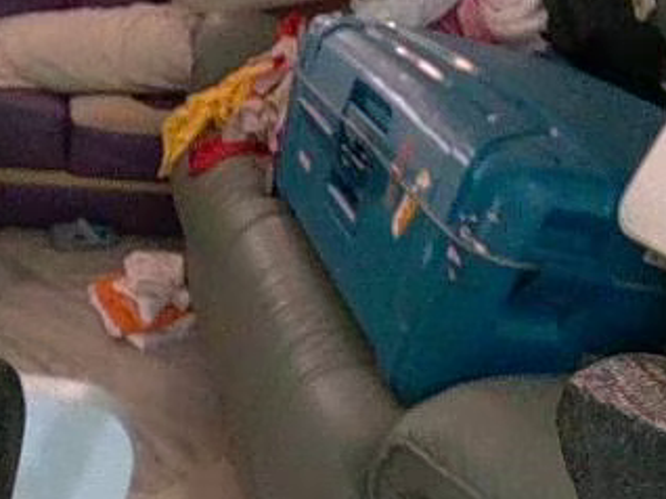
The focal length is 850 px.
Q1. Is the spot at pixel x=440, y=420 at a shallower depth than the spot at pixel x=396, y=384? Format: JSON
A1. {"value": true}

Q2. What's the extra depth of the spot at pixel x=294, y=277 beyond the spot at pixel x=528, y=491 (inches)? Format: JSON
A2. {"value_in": 18.9}

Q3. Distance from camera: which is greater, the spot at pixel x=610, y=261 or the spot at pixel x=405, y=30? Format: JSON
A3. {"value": "spot at pixel x=405, y=30"}

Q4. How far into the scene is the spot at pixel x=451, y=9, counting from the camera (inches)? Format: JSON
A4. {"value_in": 52.3}

